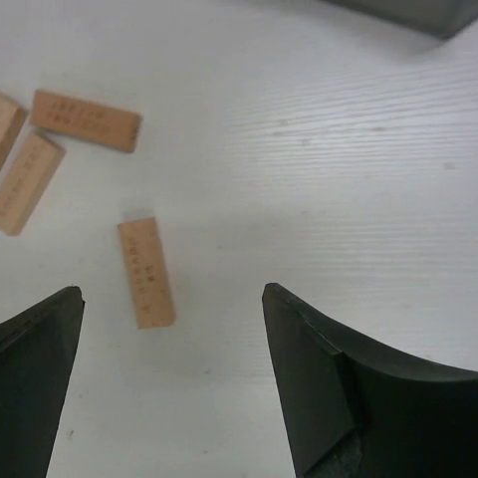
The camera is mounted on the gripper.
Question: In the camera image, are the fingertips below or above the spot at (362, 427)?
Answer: The fingertips appear above the spot at (362, 427) in the camera image.

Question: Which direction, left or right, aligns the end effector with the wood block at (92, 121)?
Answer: I'm going with left.

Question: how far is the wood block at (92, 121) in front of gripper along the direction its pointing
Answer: That'd be 14.7 cm.

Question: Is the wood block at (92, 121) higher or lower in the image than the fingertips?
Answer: The wood block at (92, 121) is higher in the image.

